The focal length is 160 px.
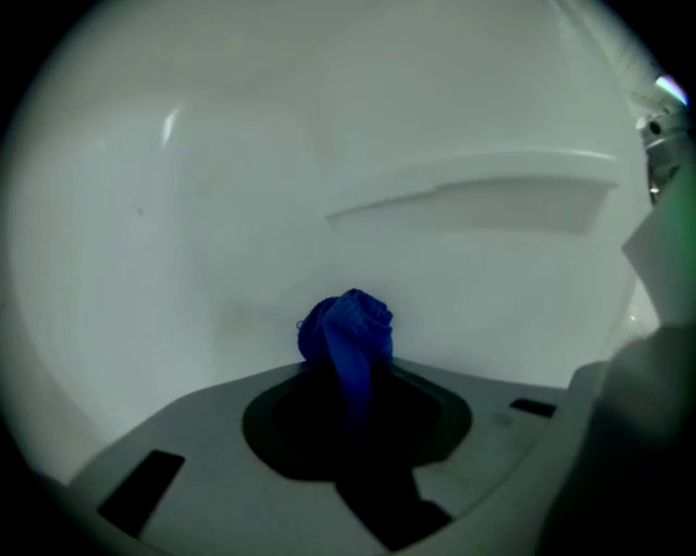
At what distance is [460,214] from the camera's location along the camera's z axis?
85 mm

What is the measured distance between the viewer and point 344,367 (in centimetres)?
8.5
